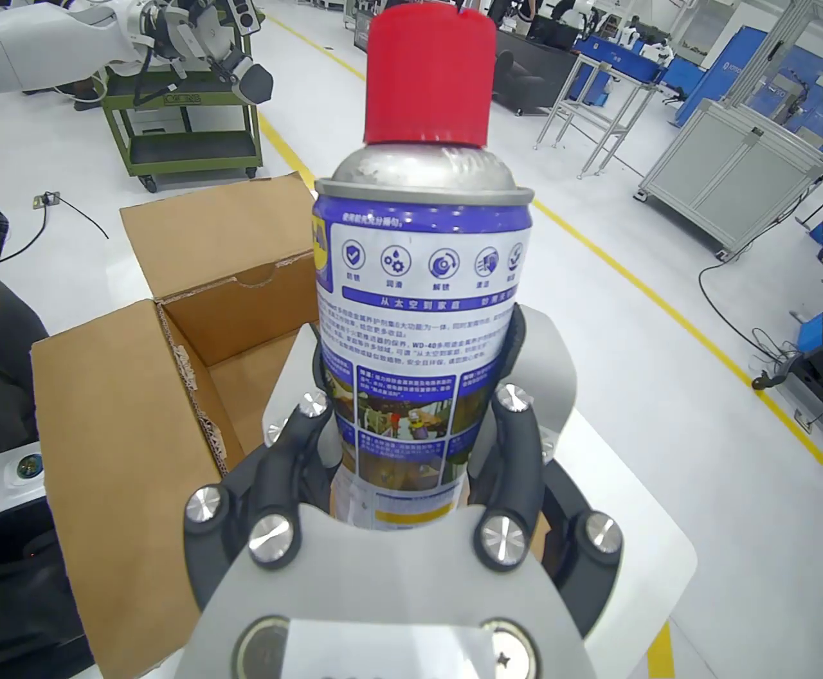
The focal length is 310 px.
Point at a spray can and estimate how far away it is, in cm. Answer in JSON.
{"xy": [417, 308], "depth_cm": 7.5}
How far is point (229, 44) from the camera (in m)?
0.379
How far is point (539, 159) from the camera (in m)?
2.624
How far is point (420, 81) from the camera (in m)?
0.069
